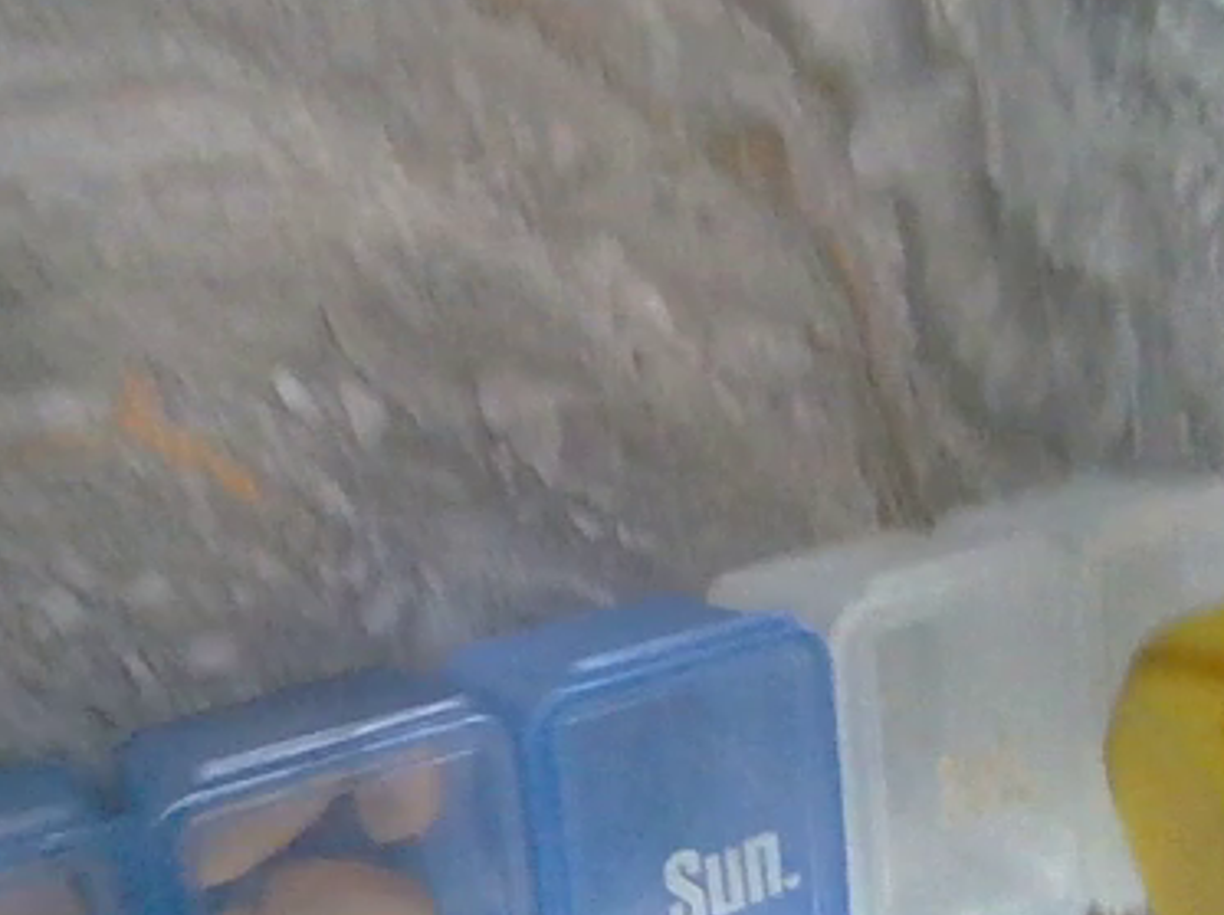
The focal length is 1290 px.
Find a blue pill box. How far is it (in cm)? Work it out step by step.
Position in the image: (326, 864)
Edges: (139, 909), (521, 813)
Span in pixels = √((521 − 139)² + (909 − 813)²) = 394 px
Actual span ≈ 2.8 cm
Distance from the camera = focal length × actual span ÷ span in pixels = 1290 × 2.8 ÷ 394 = 9.2 cm
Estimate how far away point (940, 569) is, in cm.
11.1
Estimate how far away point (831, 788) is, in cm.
10.7
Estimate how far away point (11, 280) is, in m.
0.096
